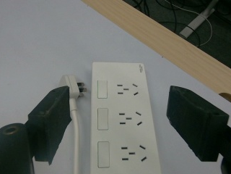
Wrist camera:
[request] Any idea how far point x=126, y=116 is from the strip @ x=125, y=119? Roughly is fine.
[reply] Roughly 6mm
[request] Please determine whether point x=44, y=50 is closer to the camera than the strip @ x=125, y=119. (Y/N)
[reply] N
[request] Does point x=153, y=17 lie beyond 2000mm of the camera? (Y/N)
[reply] N
